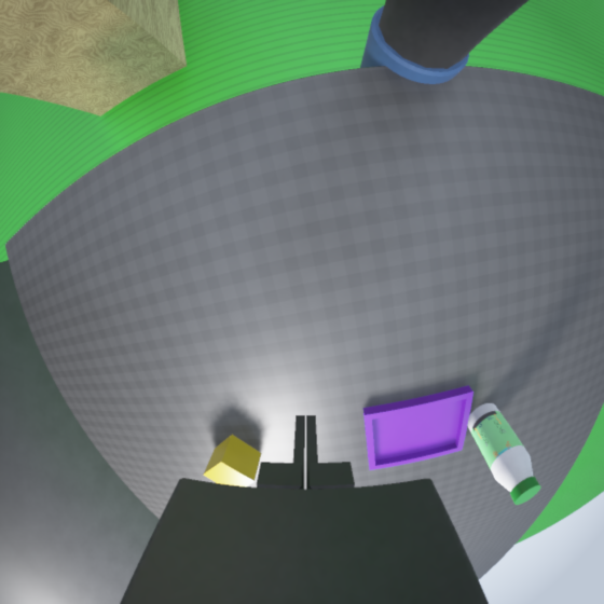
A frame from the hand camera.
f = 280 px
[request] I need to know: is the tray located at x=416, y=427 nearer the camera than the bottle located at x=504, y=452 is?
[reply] No
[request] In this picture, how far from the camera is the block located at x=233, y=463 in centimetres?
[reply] 26.9
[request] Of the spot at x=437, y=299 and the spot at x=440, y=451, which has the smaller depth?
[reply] spot at x=437, y=299
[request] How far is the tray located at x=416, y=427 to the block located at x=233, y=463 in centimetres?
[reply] 21.3
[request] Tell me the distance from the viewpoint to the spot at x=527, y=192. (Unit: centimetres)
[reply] 18.8
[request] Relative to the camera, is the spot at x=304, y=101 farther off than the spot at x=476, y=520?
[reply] No
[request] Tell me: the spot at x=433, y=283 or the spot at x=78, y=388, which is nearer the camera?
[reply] spot at x=433, y=283
